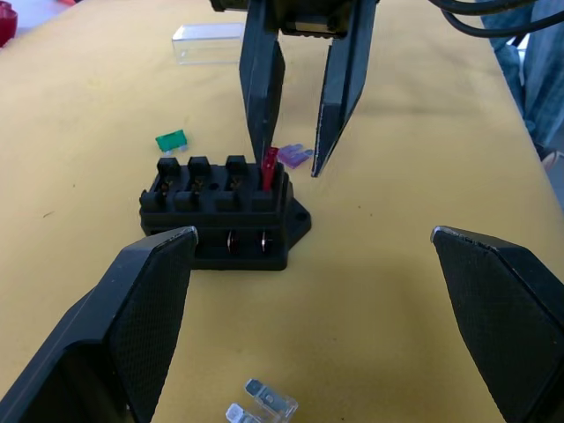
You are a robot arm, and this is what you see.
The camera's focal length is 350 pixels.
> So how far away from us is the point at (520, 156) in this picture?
Roughly 18.8cm.
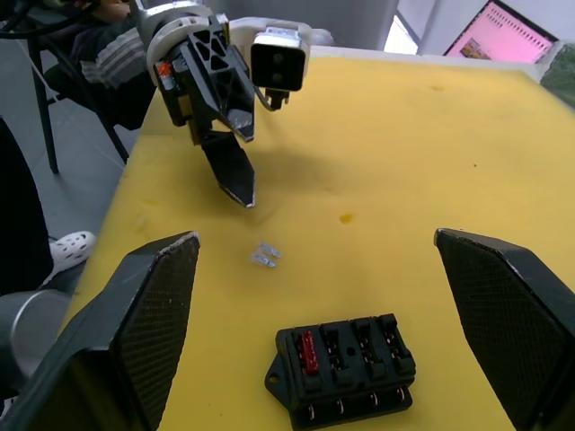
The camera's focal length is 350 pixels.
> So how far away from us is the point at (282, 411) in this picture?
Roughly 17.4cm.
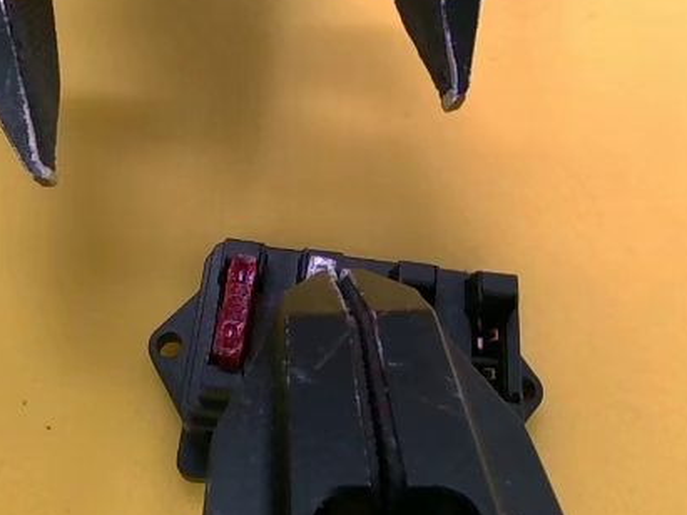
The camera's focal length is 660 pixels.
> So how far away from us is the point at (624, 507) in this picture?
Roughly 13.8cm.
